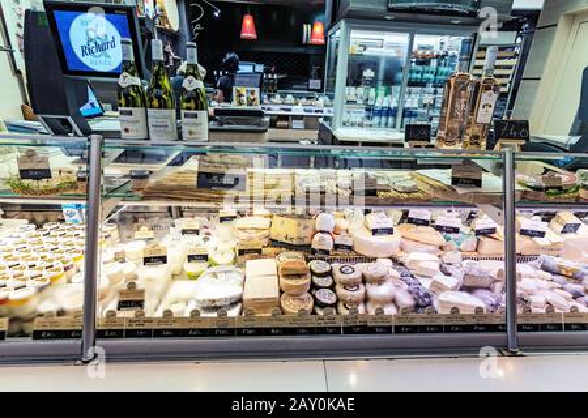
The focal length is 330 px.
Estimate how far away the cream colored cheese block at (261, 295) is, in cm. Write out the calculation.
Opposite edges: (261, 275), (261, 315)
Physical size ~ 14.9 cm
Apparent size = 315 - 275 = 40 px
Depth = focal length * physical size / apparent size = 330 * 14.9 / 40 = 122.9 cm
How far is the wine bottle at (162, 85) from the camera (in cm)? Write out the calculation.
Opposite edges: (156, 39), (163, 142)
Physical size ~ 39.9 cm
Apparent size = sqrt((163 - 156)**2 + (142 - 39)**2) = 103 px
Depth = focal length * physical size / apparent size = 330 * 39.9 / 103 = 127.8 cm
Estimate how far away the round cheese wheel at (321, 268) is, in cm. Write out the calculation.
Opposite edges: (309, 267), (331, 267)
Physical size ~ 9.5 cm
Apparent size = 331 - 309 = 22 px
Depth = focal length * physical size / apparent size = 330 * 9.5 / 22 = 142.5 cm
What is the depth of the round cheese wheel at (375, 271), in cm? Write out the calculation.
Opposite edges: (361, 272), (389, 272)
Physical size ~ 11.7 cm
Apparent size = 389 - 361 = 28 px
Depth = focal length * physical size / apparent size = 330 * 11.7 / 28 = 137.9 cm
